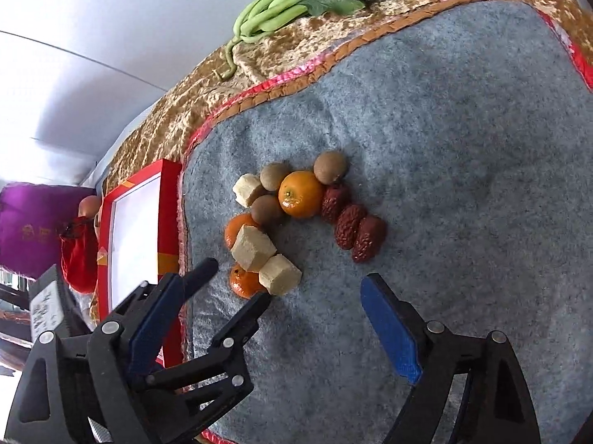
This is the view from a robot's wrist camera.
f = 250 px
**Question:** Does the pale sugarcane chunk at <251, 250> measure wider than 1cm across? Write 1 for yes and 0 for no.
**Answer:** 1

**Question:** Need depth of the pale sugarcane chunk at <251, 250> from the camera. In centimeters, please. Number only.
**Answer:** 17.0

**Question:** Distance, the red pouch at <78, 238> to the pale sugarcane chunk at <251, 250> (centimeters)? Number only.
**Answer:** 48.0

